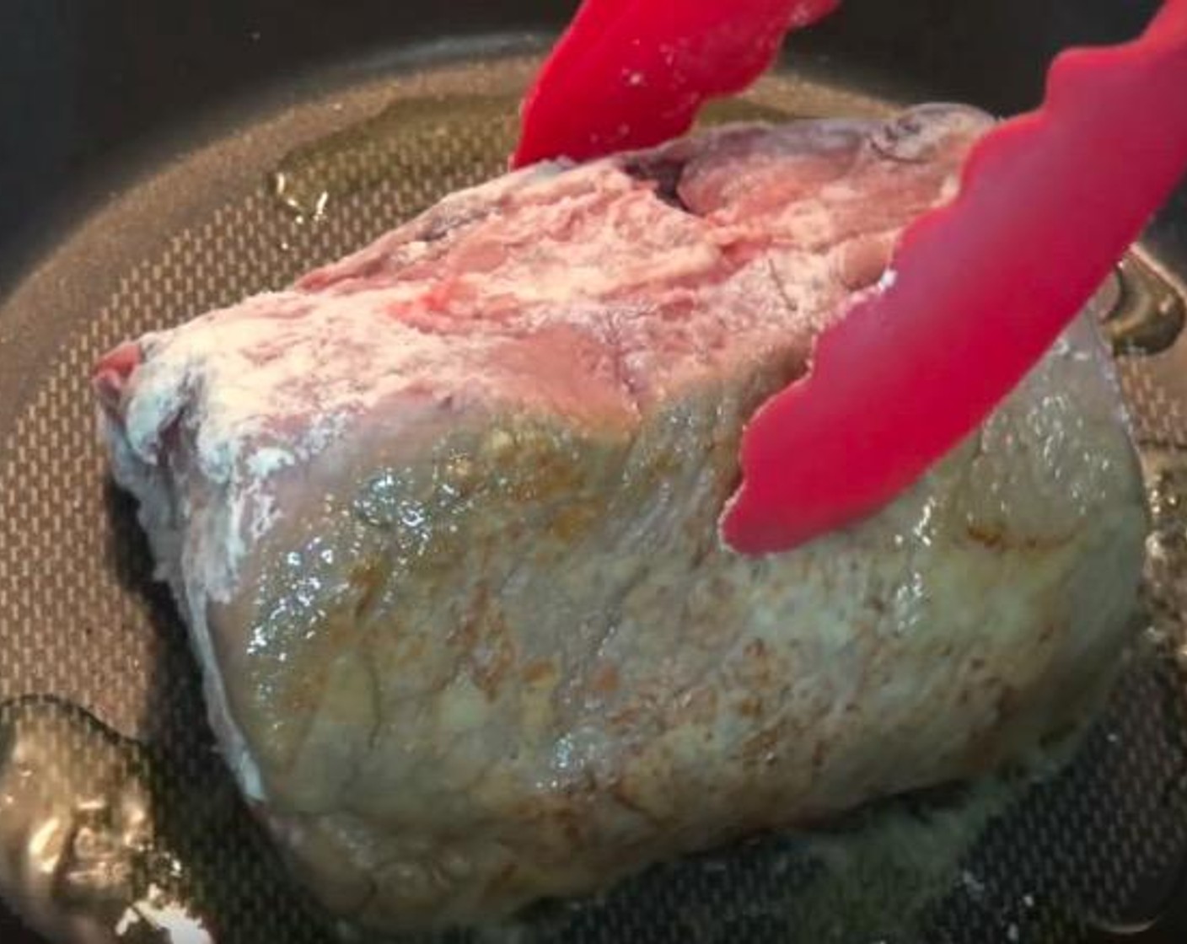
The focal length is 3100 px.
The raw meat near column 573, row 526 has a depth from the camera of 18.8 inches.
Pixel column 369, row 183 has a depth from the camera of 24.5 inches.
Pixel column 120, row 503 has a depth from the camera of 22.3 inches.
Pixel column 724, row 406 has a depth from the camera of 18.8 inches.
Pixel column 486, row 613 has a depth from the camera of 18.8 inches.
